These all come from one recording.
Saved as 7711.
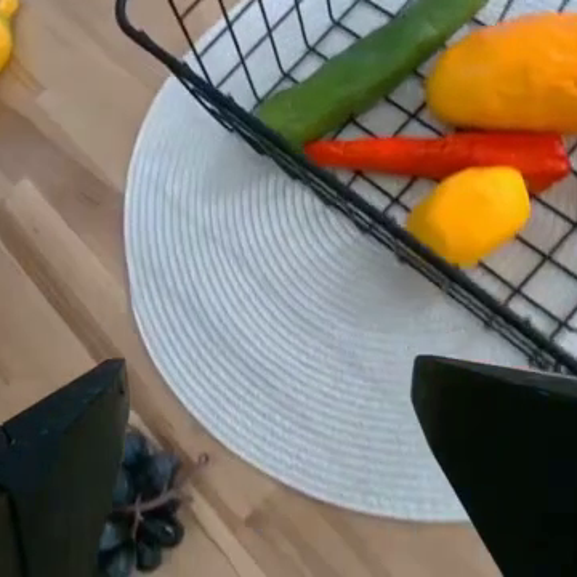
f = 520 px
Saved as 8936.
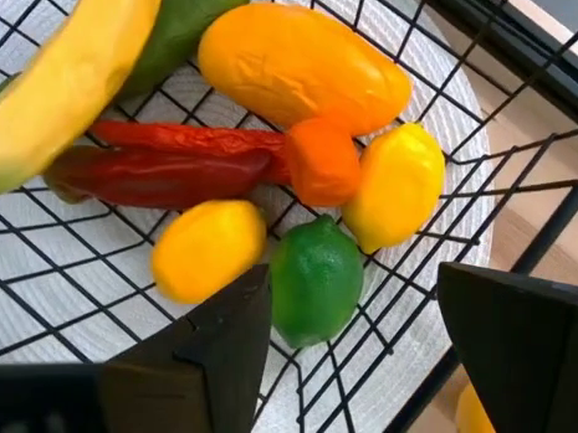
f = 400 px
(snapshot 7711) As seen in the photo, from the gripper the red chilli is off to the right.
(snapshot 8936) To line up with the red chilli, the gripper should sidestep left.
